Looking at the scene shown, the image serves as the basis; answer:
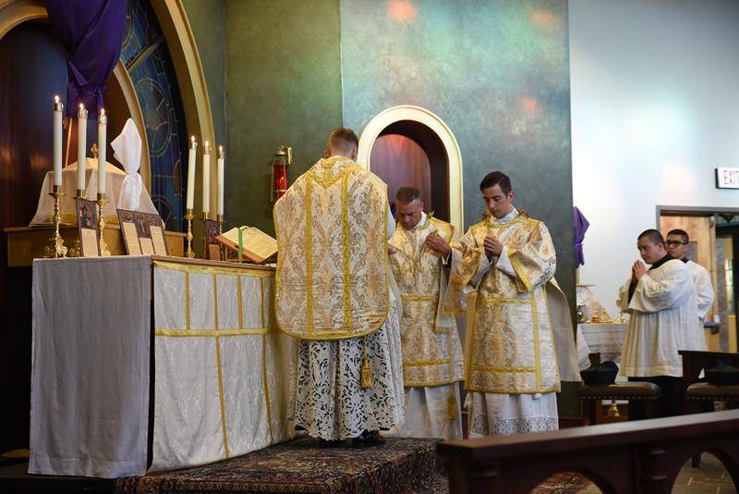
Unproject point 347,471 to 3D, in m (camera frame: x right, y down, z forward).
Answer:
(-0.10, 1.01, 4.02)

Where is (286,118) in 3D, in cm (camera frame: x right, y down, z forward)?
(-76, -117, 815)

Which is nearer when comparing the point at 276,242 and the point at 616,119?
the point at 276,242

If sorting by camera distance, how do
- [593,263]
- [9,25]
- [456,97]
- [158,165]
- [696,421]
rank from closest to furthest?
[696,421], [9,25], [158,165], [456,97], [593,263]

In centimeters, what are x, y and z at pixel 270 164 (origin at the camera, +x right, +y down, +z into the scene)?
(-91, -76, 812)

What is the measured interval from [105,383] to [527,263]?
278cm

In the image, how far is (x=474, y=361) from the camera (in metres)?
5.84

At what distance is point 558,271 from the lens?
29.2 feet

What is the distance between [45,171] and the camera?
19.3ft

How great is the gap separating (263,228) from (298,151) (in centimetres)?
77

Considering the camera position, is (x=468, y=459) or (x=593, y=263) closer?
(x=468, y=459)

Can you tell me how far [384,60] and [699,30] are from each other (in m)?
6.87

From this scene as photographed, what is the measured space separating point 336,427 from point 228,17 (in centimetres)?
487

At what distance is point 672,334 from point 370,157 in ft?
10.7

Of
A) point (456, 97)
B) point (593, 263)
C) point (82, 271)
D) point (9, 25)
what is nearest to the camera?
point (82, 271)

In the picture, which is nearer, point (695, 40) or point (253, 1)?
point (253, 1)

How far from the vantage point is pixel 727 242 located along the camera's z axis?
13.8m

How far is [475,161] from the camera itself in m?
8.71

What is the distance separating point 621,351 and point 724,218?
201 inches

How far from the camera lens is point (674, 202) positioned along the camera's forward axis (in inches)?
497

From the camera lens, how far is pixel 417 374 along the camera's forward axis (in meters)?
6.16

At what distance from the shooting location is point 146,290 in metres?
4.09

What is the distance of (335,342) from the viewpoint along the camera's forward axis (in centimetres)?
478
